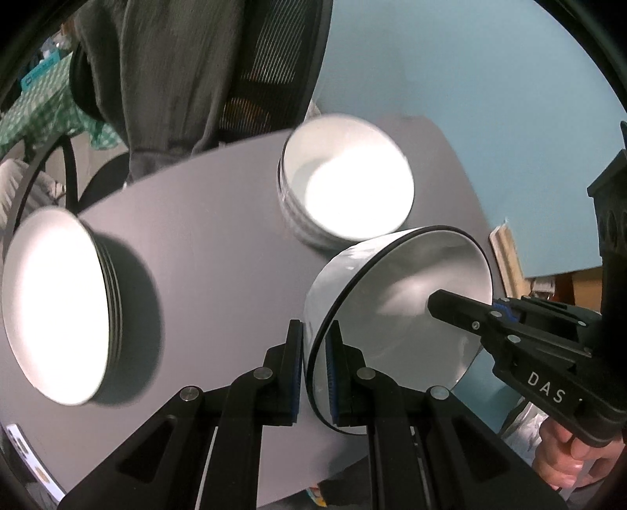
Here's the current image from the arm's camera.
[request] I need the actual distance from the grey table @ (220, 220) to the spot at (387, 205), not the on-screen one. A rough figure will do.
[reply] Approx. 0.15 m
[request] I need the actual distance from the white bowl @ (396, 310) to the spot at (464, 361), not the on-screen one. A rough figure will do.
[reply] Approx. 0.06 m
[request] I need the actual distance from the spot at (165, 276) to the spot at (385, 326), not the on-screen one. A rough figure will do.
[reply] Approx. 0.18 m
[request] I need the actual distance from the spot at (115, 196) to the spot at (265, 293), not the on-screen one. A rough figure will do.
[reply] Approx. 0.18 m
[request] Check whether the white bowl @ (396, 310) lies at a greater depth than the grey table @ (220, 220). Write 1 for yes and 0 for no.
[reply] 0
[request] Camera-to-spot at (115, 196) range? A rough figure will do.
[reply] Approx. 0.17 m
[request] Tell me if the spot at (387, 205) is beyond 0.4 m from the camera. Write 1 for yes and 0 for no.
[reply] 0
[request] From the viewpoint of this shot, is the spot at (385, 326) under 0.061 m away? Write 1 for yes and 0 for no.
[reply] 0
